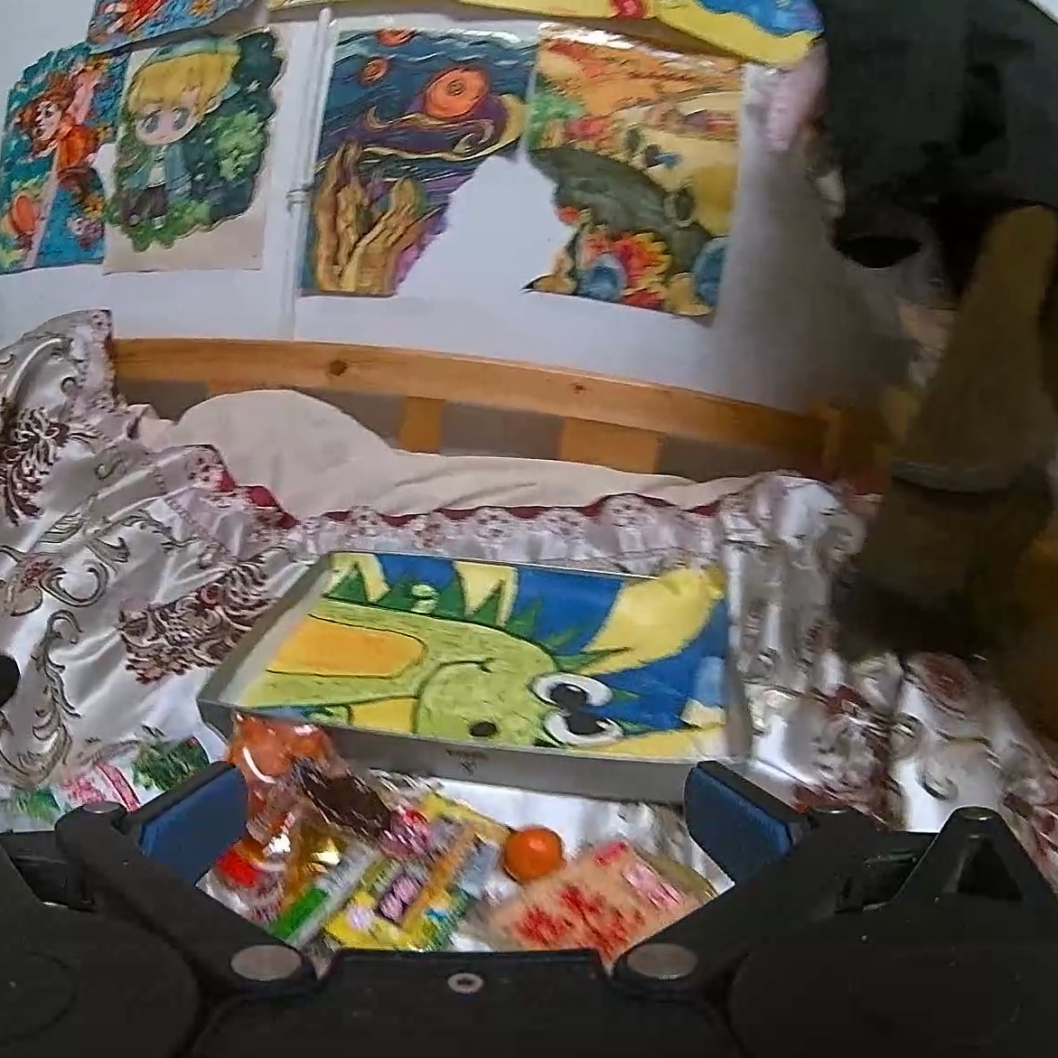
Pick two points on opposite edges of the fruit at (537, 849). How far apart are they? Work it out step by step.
Actual span ~ 3.6 cm
Endpoints: (500, 868), (561, 838)
Apparent span = sqrt((561 - 500)**2 + (868 - 838)**2) = 68 px
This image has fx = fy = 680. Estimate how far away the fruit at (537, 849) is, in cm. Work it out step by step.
Distance from the camera = focal length * actual span / apparent span = 680 * 3.6 / 68 = 36.0 cm
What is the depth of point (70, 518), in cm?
57.7
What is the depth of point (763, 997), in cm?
4.7
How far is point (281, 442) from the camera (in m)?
0.745
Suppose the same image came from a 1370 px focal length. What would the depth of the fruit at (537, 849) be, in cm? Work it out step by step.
Distance from the camera = focal length * actual span / apparent span = 1370 * 3.6 / 68 = 72.5 cm
